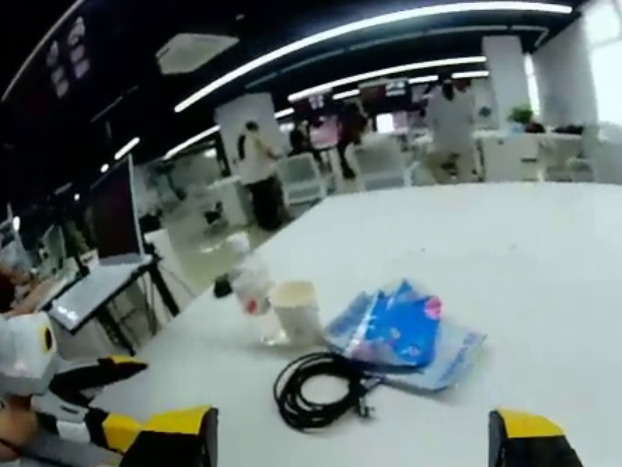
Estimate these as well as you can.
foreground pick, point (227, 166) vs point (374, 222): Point (374, 222)
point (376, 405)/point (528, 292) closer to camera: Point (376, 405)
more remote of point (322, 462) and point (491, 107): Point (491, 107)
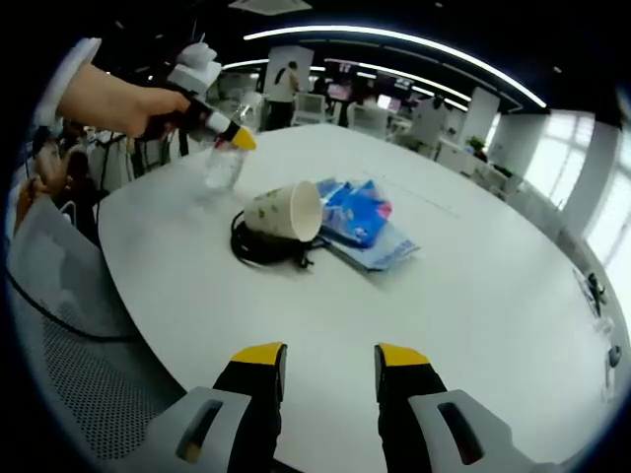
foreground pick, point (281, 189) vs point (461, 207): Point (281, 189)
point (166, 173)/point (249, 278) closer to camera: Point (249, 278)
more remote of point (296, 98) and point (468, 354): Point (296, 98)
